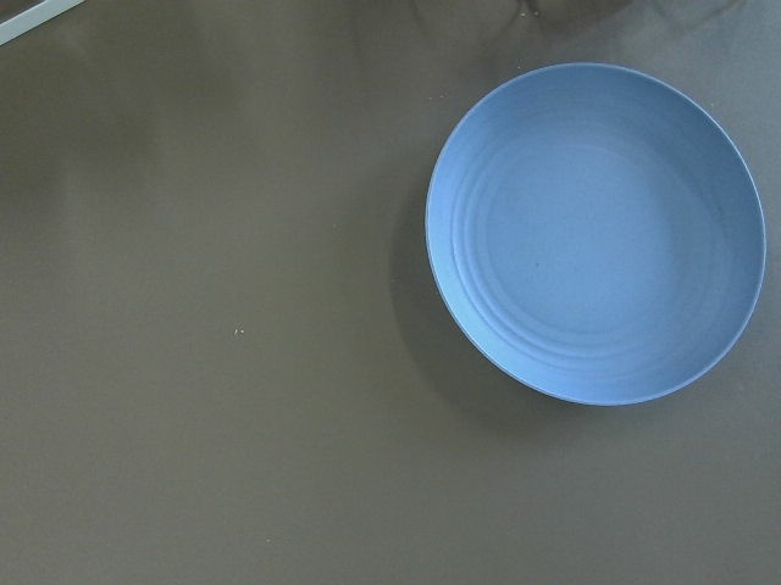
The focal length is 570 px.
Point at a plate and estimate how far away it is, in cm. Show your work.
Pixel: (597, 233)
Endpoints: (471, 109), (721, 359)
Size in the image = √((721 − 471)² + (359 − 109)²) = 354 px
True size ≈ 22.7 cm
Distance = focal length × true size / size in the image = 570 × 22.7 / 354 = 36.6 cm
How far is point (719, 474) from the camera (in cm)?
37.5
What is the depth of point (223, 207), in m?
0.375
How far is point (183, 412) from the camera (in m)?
0.355
